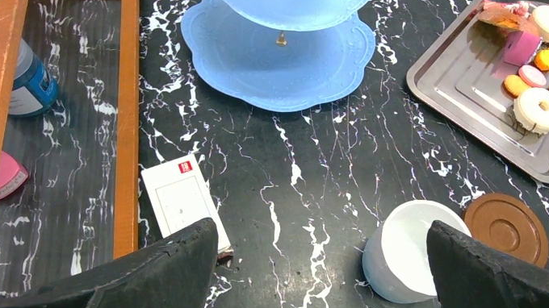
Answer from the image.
> To get the pink block at (x=522, y=44) sharp after focusing on the blue-lidded bottle at (x=35, y=85), would the focus have to move farther out?
yes
> If this scene were split into depth-ordered layers for compositing, would the layer for the pink block at (x=522, y=44) sit below the layer for the blue-lidded bottle at (x=35, y=85)?
yes
> If you average the pixel positions of the blue-lidded bottle at (x=35, y=85) and the pink block at (x=522, y=44), is the result to the left or right of the blue-lidded bottle at (x=35, y=85)?
right
